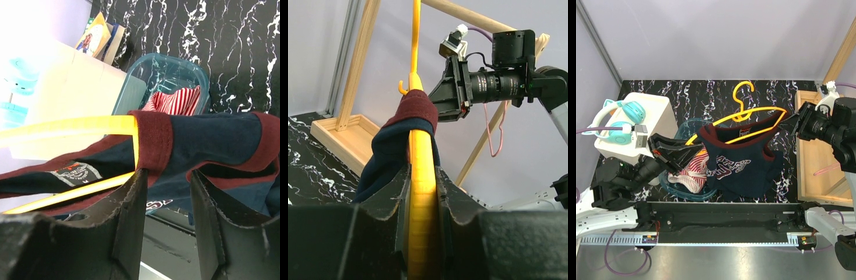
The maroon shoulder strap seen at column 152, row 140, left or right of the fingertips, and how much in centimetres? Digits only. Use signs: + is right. -0.7
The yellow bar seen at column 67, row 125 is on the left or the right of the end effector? left
